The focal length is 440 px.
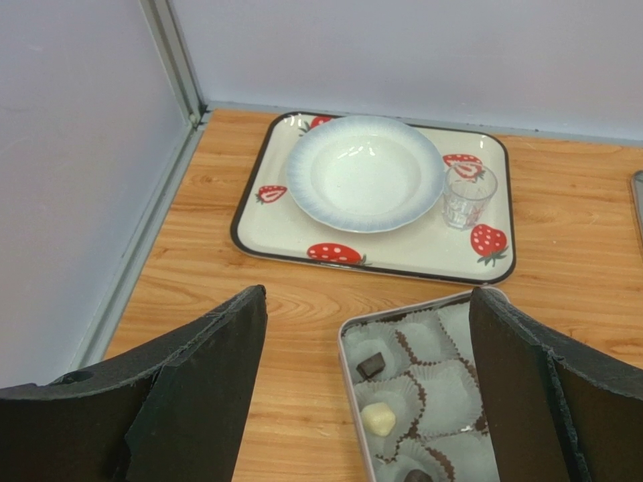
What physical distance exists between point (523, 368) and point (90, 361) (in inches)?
21.54

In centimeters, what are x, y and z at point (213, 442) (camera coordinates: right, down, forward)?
(-2.4, 4.6, 10.2)

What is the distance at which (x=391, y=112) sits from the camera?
2.284ft

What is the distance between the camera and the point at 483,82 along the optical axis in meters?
0.625

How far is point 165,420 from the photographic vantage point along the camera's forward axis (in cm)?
7.9

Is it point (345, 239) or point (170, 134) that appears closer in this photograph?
point (345, 239)

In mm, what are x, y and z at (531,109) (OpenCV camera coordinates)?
(326, -205, 642)

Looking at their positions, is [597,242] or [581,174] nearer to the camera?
[597,242]

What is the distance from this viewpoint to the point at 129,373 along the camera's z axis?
3.14 inches

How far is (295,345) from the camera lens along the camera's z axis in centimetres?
48.1

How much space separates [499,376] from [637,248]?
55.7 centimetres

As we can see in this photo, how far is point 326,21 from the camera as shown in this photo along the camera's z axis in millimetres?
601

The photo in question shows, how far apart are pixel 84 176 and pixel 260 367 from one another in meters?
0.296

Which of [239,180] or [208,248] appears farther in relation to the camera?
[239,180]

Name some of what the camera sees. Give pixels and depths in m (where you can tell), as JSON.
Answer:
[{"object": "strawberry tray", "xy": [267, 226], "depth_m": 0.571}, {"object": "white bowl", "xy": [365, 173], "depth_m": 0.600}, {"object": "glass", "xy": [467, 194]}]

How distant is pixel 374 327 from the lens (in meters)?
0.457

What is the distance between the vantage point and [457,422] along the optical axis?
1.292 ft

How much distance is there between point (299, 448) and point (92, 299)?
0.315 m
